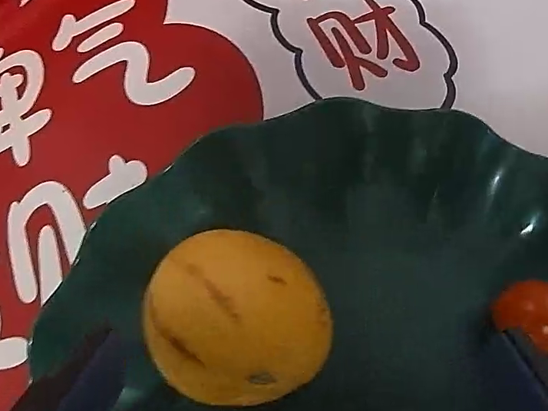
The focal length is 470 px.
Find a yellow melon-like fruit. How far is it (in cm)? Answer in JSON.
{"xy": [237, 326], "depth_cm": 11.7}
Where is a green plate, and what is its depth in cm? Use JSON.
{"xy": [412, 214], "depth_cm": 16.6}
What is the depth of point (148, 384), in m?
0.148
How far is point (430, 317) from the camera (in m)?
0.159
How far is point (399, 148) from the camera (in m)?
0.166
